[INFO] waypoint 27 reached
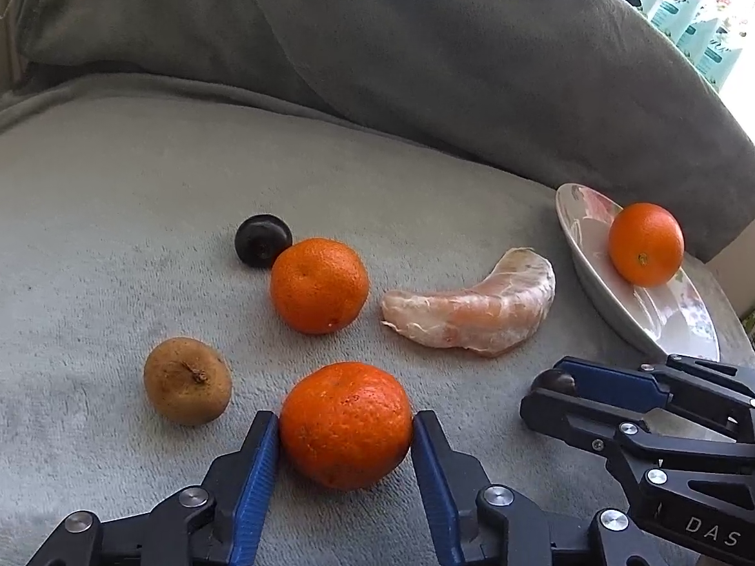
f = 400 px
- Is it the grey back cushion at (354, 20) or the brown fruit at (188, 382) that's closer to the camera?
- the brown fruit
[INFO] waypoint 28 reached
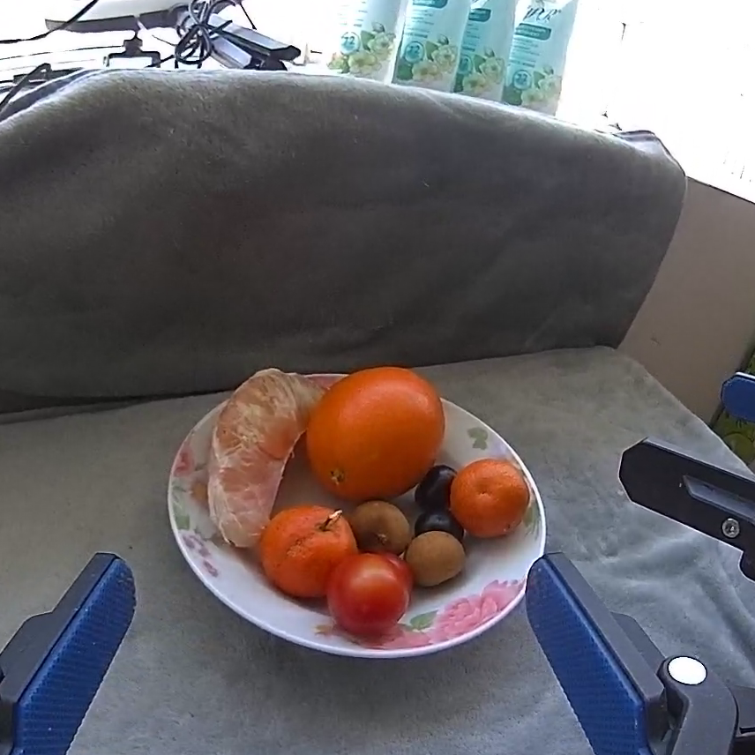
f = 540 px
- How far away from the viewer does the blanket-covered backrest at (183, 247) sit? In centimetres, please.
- about 27.1cm
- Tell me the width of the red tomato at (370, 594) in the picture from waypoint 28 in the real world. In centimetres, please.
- about 3.1cm
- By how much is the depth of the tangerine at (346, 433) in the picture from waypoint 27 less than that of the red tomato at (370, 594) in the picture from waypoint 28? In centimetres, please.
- 9.0cm
